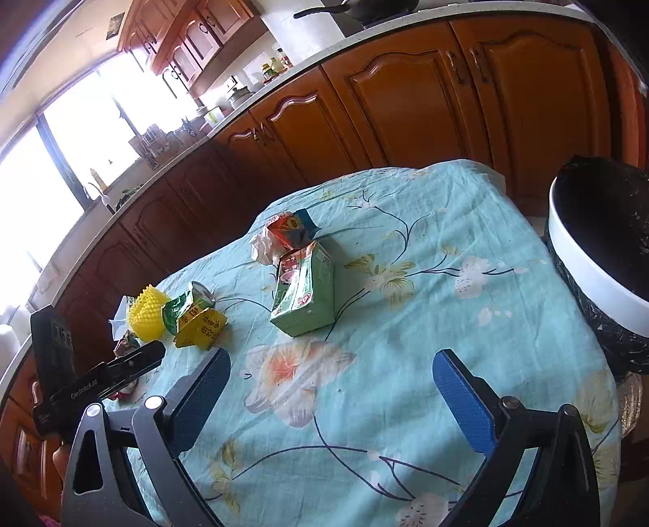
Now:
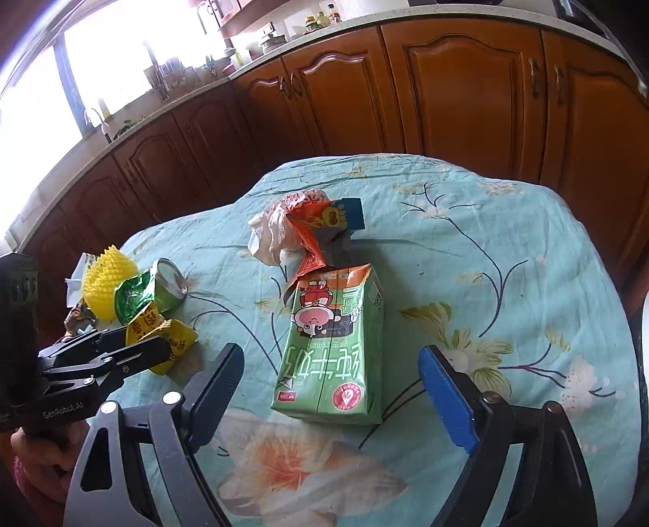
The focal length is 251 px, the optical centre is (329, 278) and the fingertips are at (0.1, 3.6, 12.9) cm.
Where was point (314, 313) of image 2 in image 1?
[290, 273]
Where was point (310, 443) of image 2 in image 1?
[298, 348]
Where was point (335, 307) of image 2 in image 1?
[300, 267]
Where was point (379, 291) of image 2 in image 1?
[326, 256]
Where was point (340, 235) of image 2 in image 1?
[302, 234]
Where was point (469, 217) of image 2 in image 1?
[389, 201]
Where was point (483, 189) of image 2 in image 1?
[404, 179]
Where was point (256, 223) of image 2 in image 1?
[253, 241]
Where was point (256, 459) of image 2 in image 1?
[267, 370]
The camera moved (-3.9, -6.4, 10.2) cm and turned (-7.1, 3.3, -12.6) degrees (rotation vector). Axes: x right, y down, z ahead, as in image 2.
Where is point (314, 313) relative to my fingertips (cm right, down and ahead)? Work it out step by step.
Match in image 1: (290, 273)
Lens distortion: small
With the camera's turn undone = (290, 273) rotated by (7.1, -3.3, 12.6) degrees = (280, 231)
Parallax in y = 231 - 313 = -82 px
Pixels from centre = 231 - 278 = -47 px
Depth = (focal length * move down - pixels from centre * move ahead) / parallax = (251 * (-6.4) - (-47) * 10.2) / (-82) = (-1606.4 - (-479.4)) / (-82) = -1127 / (-82) = 13.7 cm
Right of the camera = (x - centre x) * depth / focal length = (314 - 329) * 13.7 / 251 = -0.8 cm
Down from the camera = (y - centre y) * depth / focal length = (313 - 278) * 13.7 / 251 = 1.9 cm
Offset = (right, down, depth) - fingertips = (-0.8, 1.9, 13.7) - (0.1, 3.6, 12.9) = (-0.9, -1.7, 0.8) cm
Between the fingers? maybe
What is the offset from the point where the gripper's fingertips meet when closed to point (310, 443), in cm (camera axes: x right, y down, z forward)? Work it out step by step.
Match in image 1: (298, 348)
Lens distortion: too large to triangulate
Depth: about 11.5 cm
Right of the camera: about -1.1 cm
Down from the camera: about 9.0 cm
Offset = (right, down, depth) - fingertips = (-1.1, 9.0, 11.5) - (0.1, 3.6, 12.9) = (-1.2, 5.4, -1.4) cm
Between the fingers? no
